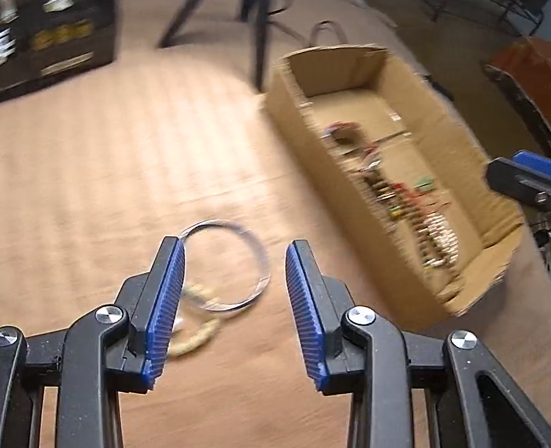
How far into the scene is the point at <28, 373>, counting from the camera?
64 millimetres.

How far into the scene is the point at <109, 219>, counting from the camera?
238 millimetres.

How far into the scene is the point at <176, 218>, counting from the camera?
257 millimetres.

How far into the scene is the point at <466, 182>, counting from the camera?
346 millimetres.

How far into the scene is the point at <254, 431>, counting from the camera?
209 millimetres.

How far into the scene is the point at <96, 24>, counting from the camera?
247 millimetres.

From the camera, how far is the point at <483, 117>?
1180 millimetres.

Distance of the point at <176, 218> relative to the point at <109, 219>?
51 millimetres.

